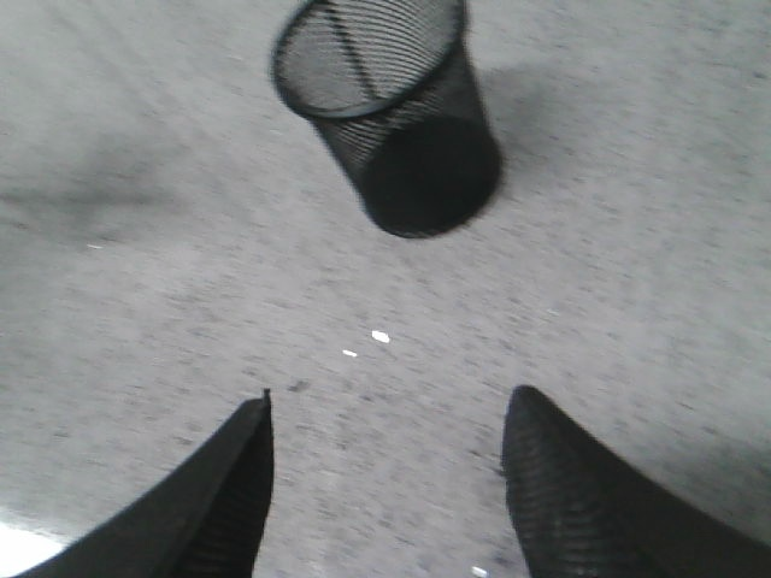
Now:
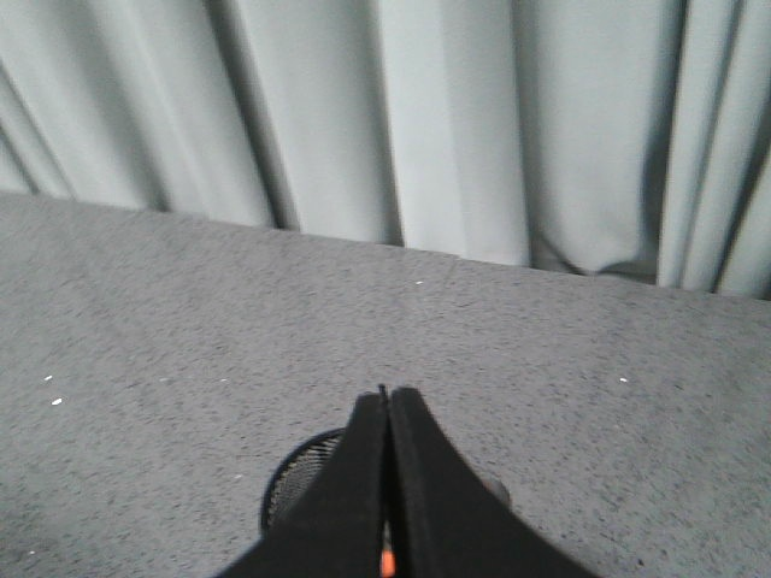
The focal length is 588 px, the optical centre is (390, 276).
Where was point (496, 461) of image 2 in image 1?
[564, 35]
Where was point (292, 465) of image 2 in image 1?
[300, 31]
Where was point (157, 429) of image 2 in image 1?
[184, 118]
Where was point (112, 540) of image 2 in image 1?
[163, 214]
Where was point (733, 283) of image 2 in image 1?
out of view
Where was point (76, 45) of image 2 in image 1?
out of view
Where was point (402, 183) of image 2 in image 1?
out of view
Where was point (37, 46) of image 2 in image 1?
out of view
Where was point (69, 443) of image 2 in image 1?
[104, 153]
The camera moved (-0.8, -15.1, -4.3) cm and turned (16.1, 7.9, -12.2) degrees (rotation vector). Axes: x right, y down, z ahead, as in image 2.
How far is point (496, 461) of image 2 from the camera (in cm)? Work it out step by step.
Match in image 1: (564, 35)
Lens distortion: small
Without the rotation = (564, 35) rotated by (-16.1, -7.9, 12.2) degrees = (497, 245)
Shift in y = 245 - 461 = -216 px
Pixels from centre = 245 - 276 = -31 px
Depth = (focal length * move down - pixels from centre * move ahead) / shift = (588 * (-15.1) - (-31) * (-4.3)) / (-216) = (-8878.8 - 133.3) / (-216) = -9012.1 / (-216) = 41.7 cm
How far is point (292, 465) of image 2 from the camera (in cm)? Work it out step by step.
Match in image 1: (300, 31)
Lens distortion: small
Without the rotation = (300, 31) rotated by (-16.1, -7.9, 12.2) degrees = (260, 184)
Shift in y = 184 - 465 = -281 px
Pixels from centre = 184 - 276 = -92 px
Depth = (focal length * move down - pixels from centre * move ahead) / shift = (588 * (-15.1) - (-92) * (-4.3)) / (-281) = (-8878.8 - 395.6) / (-281) = -9274.4 / (-281) = 33.0 cm
